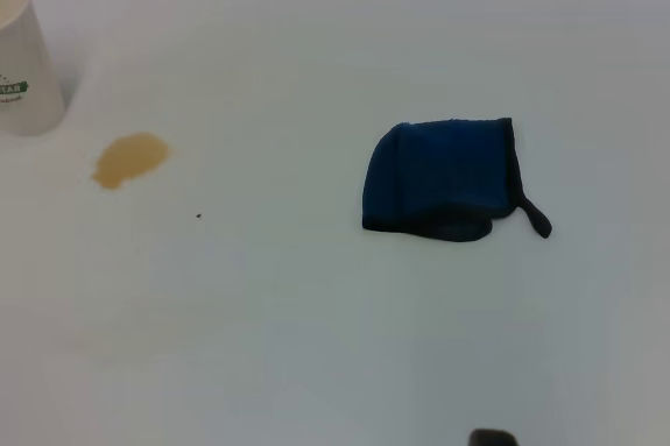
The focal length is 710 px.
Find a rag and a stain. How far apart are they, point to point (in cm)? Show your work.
Rag: at (443, 182), depth ≈ 60.4 cm
Stain: at (131, 157), depth ≈ 63.6 cm
Offset across the image ≈ 27.6 cm
Depth offset = 63.6 − 60.4 = 3.2 cm
Total distance = √(offset across the image² + depth offset²) = √(27.6² + 3.2²) = 27.8 cm
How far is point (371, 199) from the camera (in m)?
0.603
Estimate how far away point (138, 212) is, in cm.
60.3
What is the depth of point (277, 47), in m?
0.714
